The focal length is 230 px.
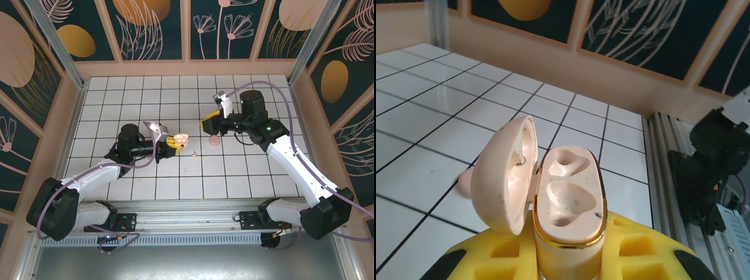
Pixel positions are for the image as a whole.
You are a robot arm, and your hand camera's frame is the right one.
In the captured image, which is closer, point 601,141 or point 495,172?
point 495,172

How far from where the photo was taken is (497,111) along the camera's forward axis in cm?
50.4

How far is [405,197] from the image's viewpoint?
29.6cm

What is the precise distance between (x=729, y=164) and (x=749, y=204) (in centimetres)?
16.8

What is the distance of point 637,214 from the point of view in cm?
36.7

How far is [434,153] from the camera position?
367mm

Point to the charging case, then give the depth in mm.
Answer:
[566,202], 78 mm

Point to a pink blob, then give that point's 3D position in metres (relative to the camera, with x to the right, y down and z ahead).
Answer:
[465, 183], at (-0.138, 0.059, 0.329)

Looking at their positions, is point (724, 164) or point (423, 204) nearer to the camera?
point (423, 204)

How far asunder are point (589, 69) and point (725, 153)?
448 mm

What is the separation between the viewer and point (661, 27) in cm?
59.7

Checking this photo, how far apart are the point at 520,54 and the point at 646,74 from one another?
0.385 meters

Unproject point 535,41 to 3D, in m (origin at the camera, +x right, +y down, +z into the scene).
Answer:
(-0.080, -0.301, 0.691)

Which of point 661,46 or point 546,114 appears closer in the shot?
point 546,114

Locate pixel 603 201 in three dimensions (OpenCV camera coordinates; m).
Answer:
(0.013, 0.019, 0.073)

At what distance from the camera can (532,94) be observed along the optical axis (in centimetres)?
61.0

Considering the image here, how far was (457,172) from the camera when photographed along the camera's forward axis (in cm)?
34.9

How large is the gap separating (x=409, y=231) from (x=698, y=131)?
0.449 m

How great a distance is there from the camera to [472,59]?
695mm
